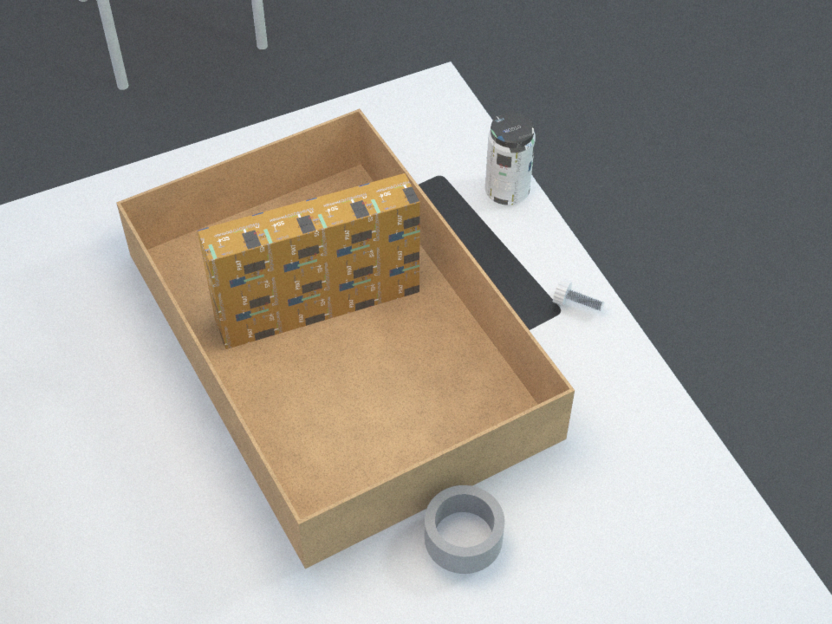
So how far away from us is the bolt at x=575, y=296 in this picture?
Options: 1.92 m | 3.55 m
1.92 m
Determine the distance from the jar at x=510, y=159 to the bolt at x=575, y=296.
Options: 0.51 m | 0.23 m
0.23 m
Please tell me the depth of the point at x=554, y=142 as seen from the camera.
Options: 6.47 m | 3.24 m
3.24 m
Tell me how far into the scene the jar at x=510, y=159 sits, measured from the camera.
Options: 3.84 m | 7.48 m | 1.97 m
1.97 m
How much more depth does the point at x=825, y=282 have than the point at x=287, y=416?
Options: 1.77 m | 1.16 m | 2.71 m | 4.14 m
1.16 m
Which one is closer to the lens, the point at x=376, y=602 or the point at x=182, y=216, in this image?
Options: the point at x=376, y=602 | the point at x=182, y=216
the point at x=376, y=602
